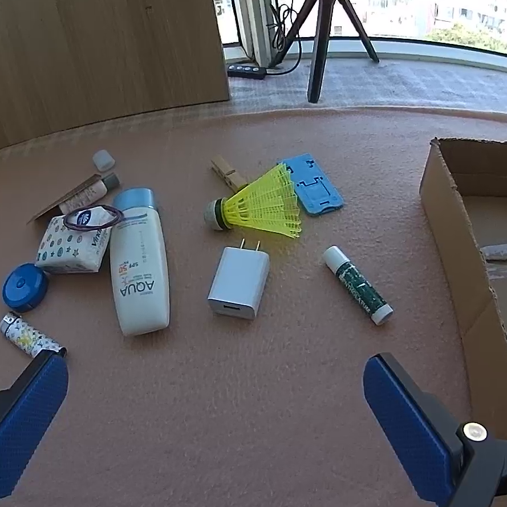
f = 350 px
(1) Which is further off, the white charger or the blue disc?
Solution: The blue disc lies farther out.
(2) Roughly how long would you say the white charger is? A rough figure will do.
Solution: It measures roughly 51 millimeters.
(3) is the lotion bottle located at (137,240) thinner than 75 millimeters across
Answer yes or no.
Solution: yes
